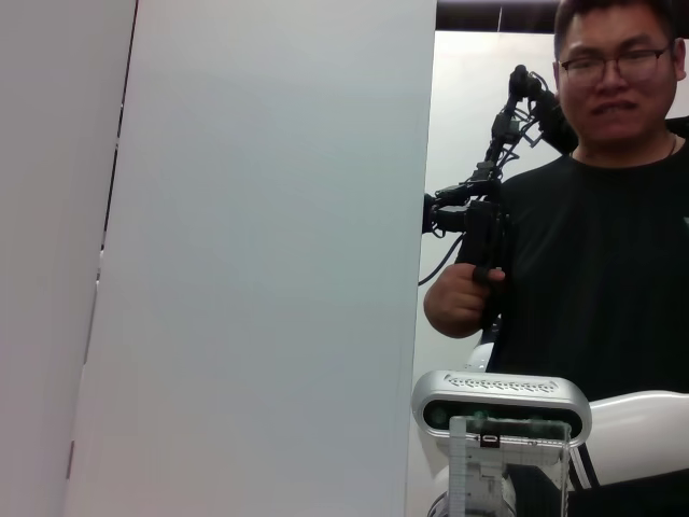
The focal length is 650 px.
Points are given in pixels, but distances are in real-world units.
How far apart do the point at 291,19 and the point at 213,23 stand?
0.334ft

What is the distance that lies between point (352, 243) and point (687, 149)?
18.70 inches

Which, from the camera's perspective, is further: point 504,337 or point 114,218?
point 504,337

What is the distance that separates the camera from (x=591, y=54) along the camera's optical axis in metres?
0.872

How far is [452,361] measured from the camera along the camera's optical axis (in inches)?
93.89

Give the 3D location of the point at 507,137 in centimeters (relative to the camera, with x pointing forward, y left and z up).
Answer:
(122.6, -31.8, 23.0)

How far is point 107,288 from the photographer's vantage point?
0.819 metres

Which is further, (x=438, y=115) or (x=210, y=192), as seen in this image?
(x=438, y=115)

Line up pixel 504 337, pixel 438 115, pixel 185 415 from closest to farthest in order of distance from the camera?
pixel 185 415 < pixel 504 337 < pixel 438 115

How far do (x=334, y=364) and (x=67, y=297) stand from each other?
0.318 meters

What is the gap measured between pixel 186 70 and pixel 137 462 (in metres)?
0.495

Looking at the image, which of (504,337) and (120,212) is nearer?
(120,212)

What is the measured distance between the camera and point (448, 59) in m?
3.092

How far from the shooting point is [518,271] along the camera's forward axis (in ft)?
3.102

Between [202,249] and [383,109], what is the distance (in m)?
0.291

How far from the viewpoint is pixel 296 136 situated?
33.14 inches

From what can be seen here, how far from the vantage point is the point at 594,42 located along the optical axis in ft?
2.832

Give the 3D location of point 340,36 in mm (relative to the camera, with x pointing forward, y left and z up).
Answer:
(859, -6, 293)

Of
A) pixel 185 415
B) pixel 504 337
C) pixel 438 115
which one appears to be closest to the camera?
pixel 185 415

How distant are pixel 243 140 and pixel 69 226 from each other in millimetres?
237

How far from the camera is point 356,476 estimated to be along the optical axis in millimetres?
774

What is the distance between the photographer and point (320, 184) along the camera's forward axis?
832 millimetres

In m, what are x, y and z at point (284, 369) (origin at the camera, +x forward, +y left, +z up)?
(0.799, 0.063, -0.133)
